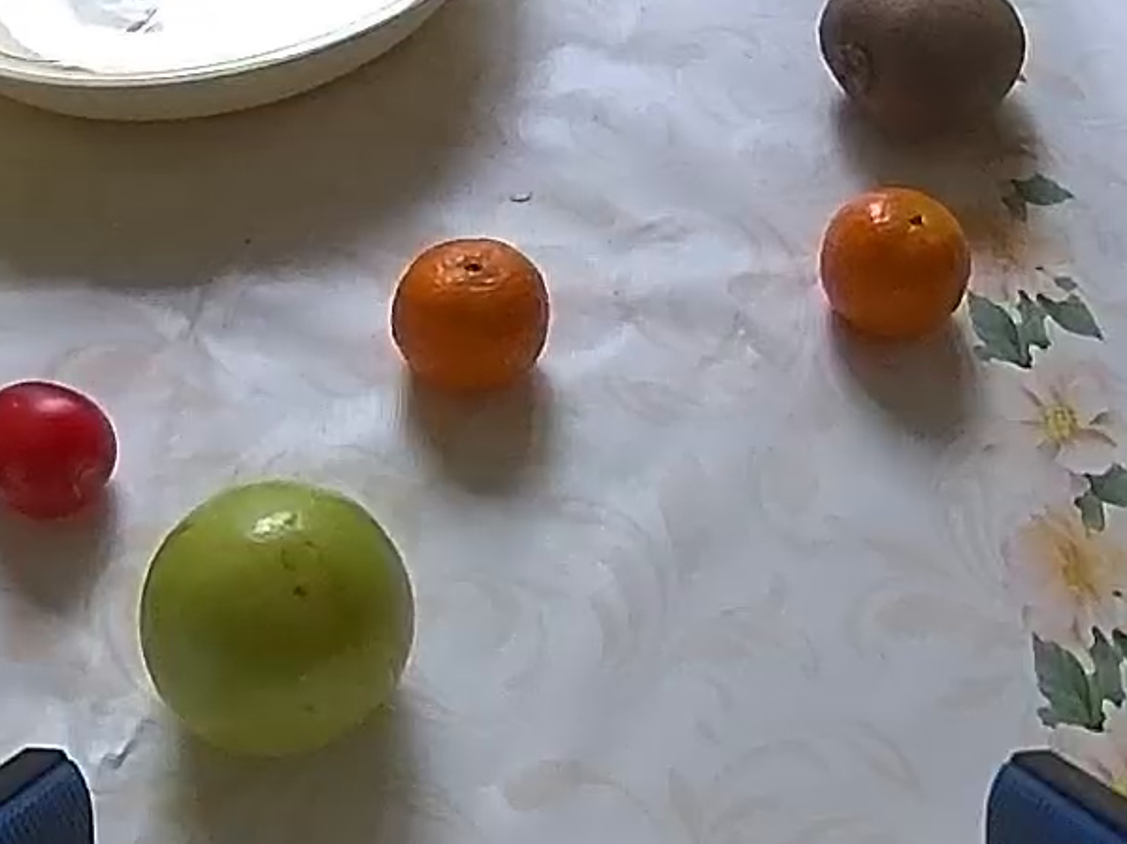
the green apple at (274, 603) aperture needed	0.051 meters
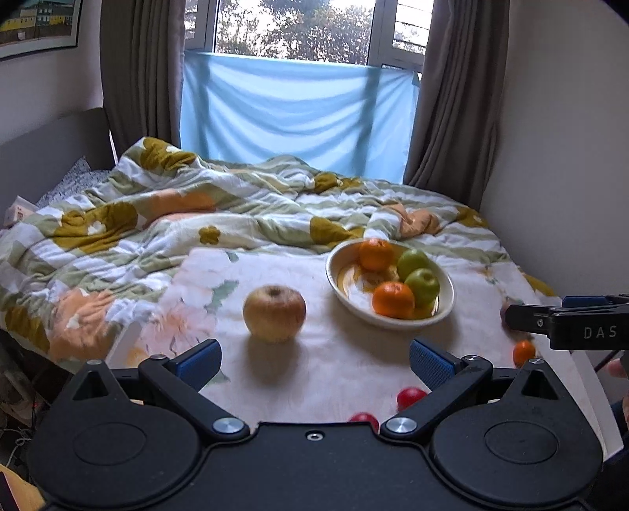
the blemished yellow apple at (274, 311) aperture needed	0.070 meters
